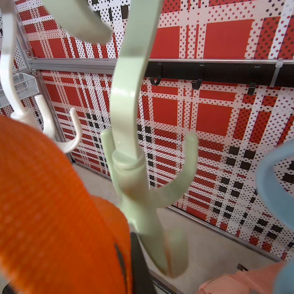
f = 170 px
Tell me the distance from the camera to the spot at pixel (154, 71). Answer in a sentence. The distance between the camera and the spot at pixel (154, 71) comes out to 36.6 cm.
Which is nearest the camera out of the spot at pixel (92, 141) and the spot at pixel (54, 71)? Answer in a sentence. Looking at the spot at pixel (92, 141) and the spot at pixel (54, 71), the camera sits closer to the spot at pixel (54, 71).
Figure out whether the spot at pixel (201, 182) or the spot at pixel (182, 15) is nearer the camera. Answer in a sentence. When the spot at pixel (182, 15) and the spot at pixel (201, 182) are compared by distance to the camera, the closer is the spot at pixel (182, 15).
